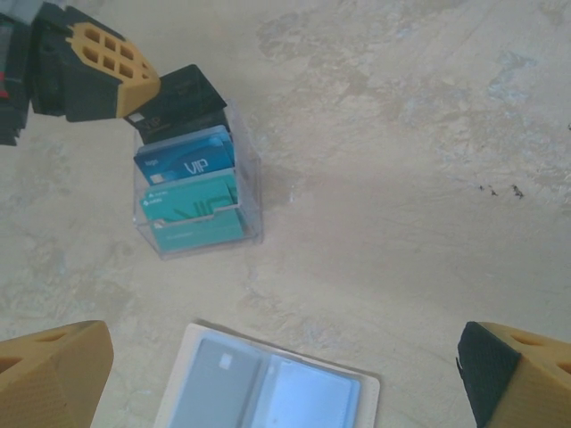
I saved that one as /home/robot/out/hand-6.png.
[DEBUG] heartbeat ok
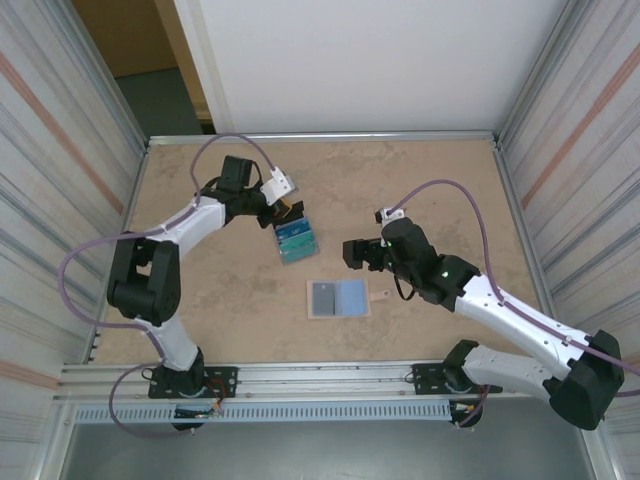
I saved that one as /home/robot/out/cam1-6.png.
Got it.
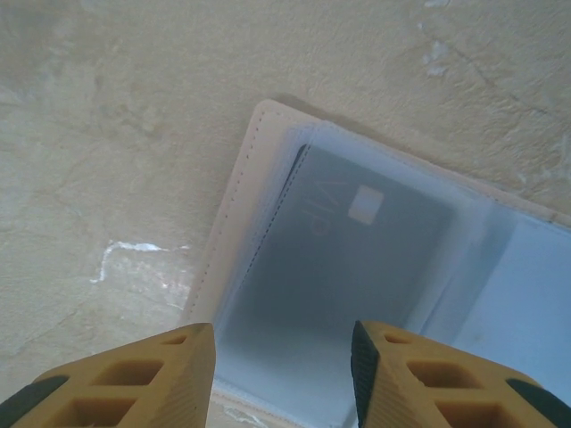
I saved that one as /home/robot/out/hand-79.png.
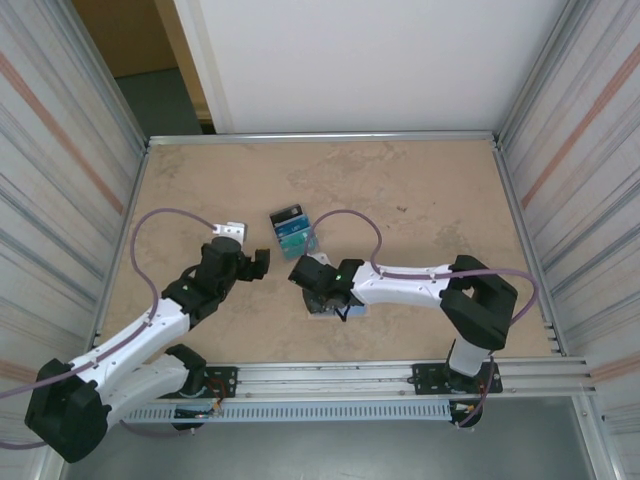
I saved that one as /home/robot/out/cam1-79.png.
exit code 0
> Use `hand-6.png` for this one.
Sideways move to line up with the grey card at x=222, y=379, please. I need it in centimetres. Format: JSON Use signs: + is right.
{"right_cm": -5.0}
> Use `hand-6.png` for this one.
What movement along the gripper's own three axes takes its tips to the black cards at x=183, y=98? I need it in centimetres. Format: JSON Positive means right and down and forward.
{"right_cm": -8.8, "down_cm": -2.5, "forward_cm": 23.8}
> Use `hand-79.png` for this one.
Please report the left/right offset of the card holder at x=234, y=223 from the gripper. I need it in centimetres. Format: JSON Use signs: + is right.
{"right_cm": -1.8}
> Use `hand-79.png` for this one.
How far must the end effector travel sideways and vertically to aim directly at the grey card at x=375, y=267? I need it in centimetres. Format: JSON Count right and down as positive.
{"right_cm": 2.9, "down_cm": -0.4}
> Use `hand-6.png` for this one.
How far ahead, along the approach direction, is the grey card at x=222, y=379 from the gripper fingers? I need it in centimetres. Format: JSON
{"result_cm": 11.5}
